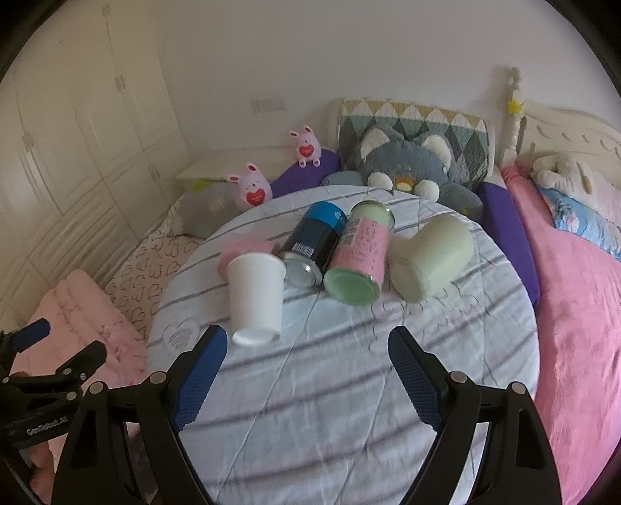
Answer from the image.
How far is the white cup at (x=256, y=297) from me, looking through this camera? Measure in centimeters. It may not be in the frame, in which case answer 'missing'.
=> Approx. 23.7 cm
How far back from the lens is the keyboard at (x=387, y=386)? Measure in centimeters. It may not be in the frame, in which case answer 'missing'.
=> missing
